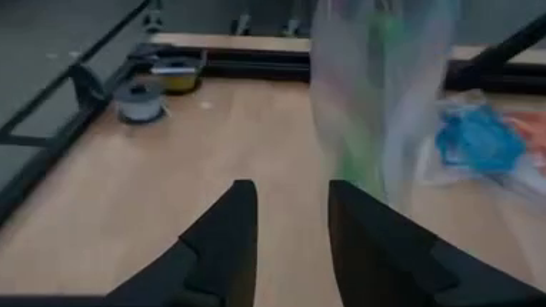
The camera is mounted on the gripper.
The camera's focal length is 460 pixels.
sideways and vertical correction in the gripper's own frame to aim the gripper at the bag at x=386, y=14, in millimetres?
right by 37 millimetres / up by 34 millimetres
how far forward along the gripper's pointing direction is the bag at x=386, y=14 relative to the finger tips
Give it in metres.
about 0.074 metres
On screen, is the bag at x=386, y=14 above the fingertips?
yes
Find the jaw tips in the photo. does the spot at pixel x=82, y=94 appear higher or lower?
higher
